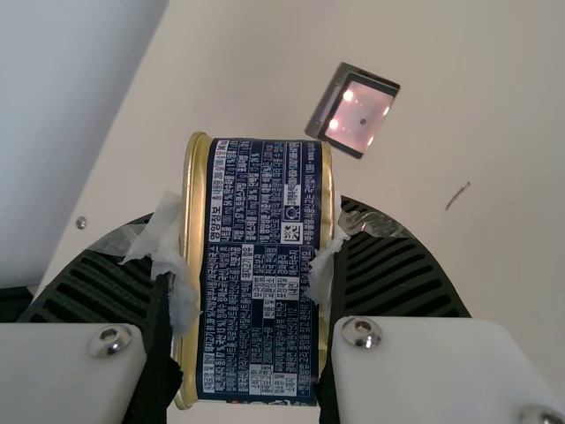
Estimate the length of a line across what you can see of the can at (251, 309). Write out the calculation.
True size ≈ 8.0 cm
Opposite edges: (246, 402), (262, 140)
Apparent size = sqrt((262 - 246)^2 + (402 - 140)^2) = 262 px
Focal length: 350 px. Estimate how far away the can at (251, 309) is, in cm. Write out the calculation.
Distance = focal length * true size / apparent size = 350 * 8.0 / 262 = 10.7 cm
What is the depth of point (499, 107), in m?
0.231
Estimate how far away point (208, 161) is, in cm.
10.8
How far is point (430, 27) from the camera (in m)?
0.252
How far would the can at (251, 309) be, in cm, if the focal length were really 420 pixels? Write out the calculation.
Distance = focal length * true size / apparent size = 420 * 8.0 / 262 = 12.8 cm
